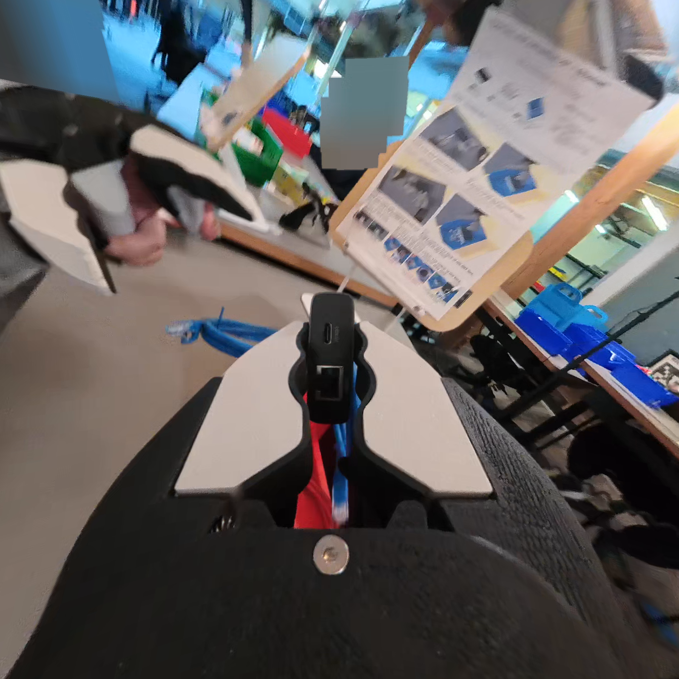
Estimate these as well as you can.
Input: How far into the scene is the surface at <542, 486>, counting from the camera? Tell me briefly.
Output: About 65 millimetres.
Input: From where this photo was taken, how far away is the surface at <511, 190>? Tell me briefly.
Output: About 542 millimetres.
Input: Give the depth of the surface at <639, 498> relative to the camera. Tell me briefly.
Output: The depth is 1263 millimetres.
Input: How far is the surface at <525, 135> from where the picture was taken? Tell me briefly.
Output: It's 530 millimetres away.
